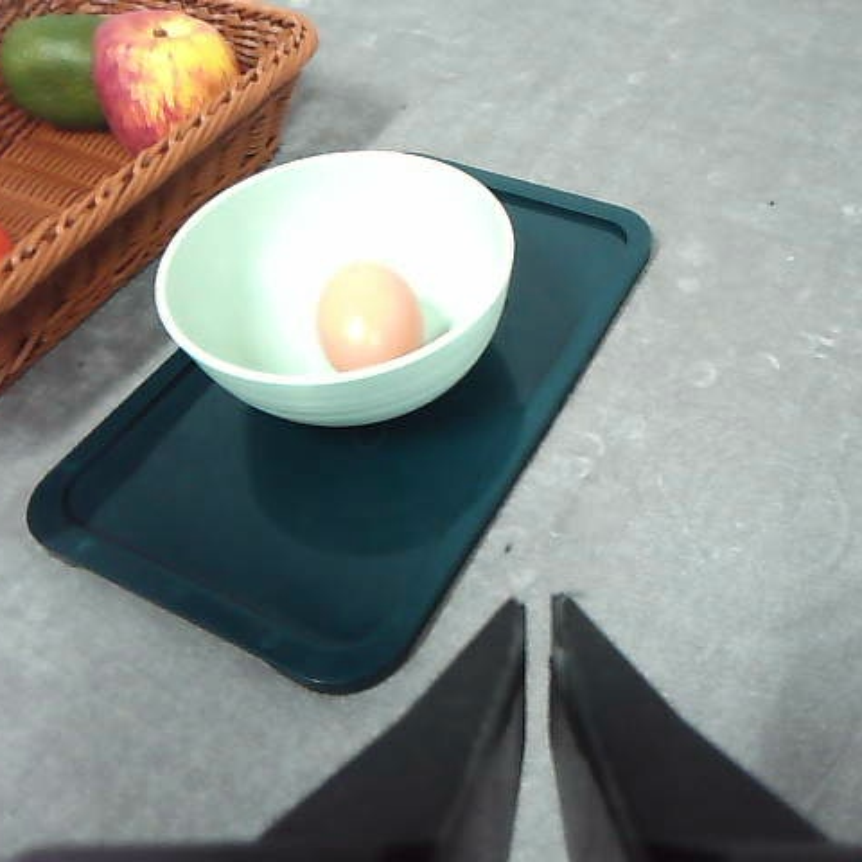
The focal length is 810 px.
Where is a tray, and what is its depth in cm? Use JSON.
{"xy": [307, 543], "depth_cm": 29.8}
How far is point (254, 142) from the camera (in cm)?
42.2
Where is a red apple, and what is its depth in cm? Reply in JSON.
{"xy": [164, 61], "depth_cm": 37.8}
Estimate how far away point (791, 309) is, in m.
0.370
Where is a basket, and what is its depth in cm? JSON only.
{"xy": [87, 211], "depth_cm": 33.0}
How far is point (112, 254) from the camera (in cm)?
36.9
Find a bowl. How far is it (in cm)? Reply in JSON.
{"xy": [246, 268], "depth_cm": 32.9}
